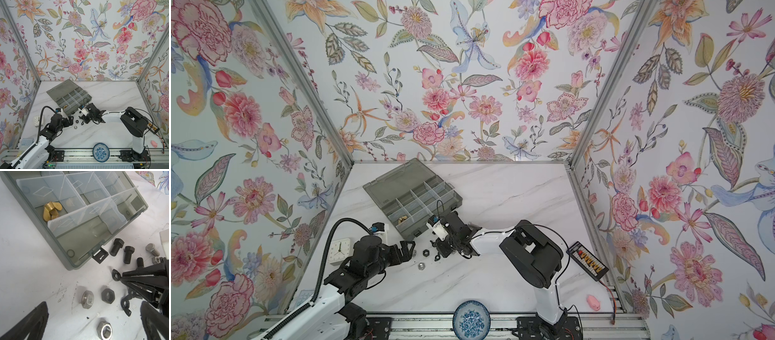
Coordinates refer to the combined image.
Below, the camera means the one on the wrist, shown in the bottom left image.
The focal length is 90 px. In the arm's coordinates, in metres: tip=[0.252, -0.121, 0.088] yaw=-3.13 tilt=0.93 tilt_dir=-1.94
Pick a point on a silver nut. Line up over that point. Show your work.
Silver nut: pixel (104, 331)
Going straight down, the gripper lands at: (71, 301)
Error right in the image ≈ 0.059 m
Error up in the image ≈ -0.046 m
Image right, in the arm's axes = (cos(yaw), sin(yaw)) = (cos(-3.13), sin(-3.13)) = (-1.000, -0.012)
Image up, in the arm's axes = (-sin(yaw), cos(yaw)) = (0.012, -1.000)
Move = error right * image right + error up * image up = 0.059 * (-1.000, -0.012) + (-0.046) * (0.012, -1.000) = (-0.060, 0.045) m
Goal = tip + move = (0.252, -0.121) + (-0.060, 0.045) = (0.192, -0.076) m
Length of the move = sqrt((-0.060)^2 + 0.045^2) = 0.075 m
Lined up to begin with (within 0.02 m)? 0.075 >= 0.02, so no
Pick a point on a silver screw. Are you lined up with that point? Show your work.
Silver screw: pixel (152, 250)
Going straight down, the gripper lands at: (71, 301)
Error right in the image ≈ 0.239 m
Error up in the image ≈ 0.128 m
Image right, in the arm's axes = (cos(yaw), sin(yaw)) = (cos(-3.13), sin(-3.13)) = (-1.000, -0.012)
Image up, in the arm's axes = (-sin(yaw), cos(yaw)) = (0.012, -1.000)
Move = error right * image right + error up * image up = 0.239 * (-1.000, -0.012) + 0.128 * (0.012, -1.000) = (-0.237, -0.131) m
Goal = tip + move = (0.252, -0.121) + (-0.237, -0.131) = (0.015, -0.252) m
Length of the move = sqrt((-0.237)^2 + (-0.131)^2) = 0.271 m
Lined up (within 0.02 m)? 0.271 >= 0.02, so no
